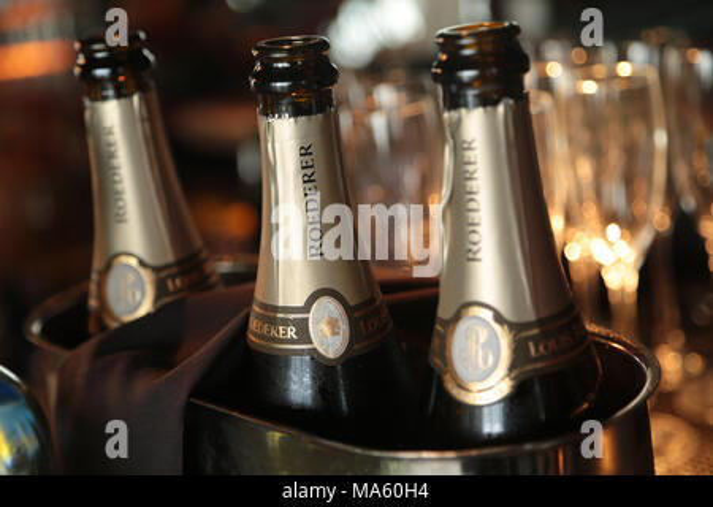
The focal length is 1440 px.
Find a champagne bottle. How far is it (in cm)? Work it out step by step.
Location: (499, 260)
Opposite edges: (477, 26), (512, 441)
Size in the image = sqrt((512 - 477)^2 + (441 - 26)^2) = 416 px
Actual size: about 17.8 cm
Distance from the camera = focal length * actual size / size in the image = 1440 * 17.8 / 416 = 61.6 cm
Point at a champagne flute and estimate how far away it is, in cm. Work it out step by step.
Location: (618, 170)
Opposite edges: (612, 65), (625, 331)
Size in the image = sqrt((625 - 612)^2 + (331 - 65)^2) = 266 px
Actual size: about 17.3 cm
Distance from the camera = focal length * actual size / size in the image = 1440 * 17.3 / 266 = 93.7 cm
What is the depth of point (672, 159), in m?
0.928
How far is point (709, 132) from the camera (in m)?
0.918
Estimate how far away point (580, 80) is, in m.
0.927
